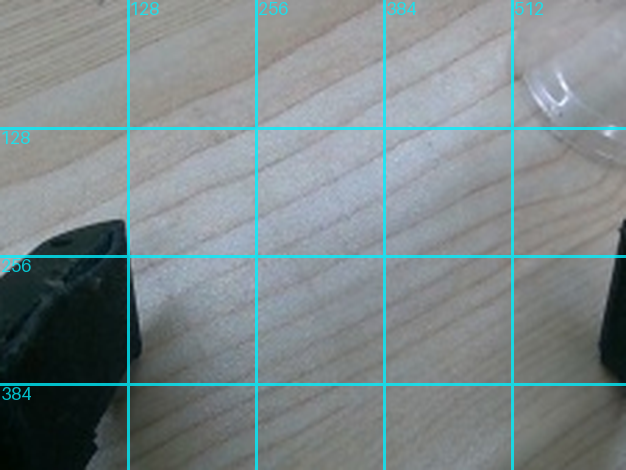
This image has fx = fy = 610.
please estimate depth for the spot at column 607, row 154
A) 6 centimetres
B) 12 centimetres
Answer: B)
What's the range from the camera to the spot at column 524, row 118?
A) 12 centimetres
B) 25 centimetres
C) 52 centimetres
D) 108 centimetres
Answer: A)
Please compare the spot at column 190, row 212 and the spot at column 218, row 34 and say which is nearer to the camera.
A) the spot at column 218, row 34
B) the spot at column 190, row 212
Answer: B)
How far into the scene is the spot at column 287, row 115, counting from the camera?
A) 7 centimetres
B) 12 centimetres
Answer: B)
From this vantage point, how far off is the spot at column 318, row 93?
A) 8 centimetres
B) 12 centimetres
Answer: B)
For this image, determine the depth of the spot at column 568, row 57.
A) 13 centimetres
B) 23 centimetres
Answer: A)
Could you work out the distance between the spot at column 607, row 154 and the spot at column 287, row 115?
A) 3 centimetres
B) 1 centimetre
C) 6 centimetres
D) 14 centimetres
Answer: C)
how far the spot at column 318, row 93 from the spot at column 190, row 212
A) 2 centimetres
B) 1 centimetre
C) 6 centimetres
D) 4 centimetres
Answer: D)
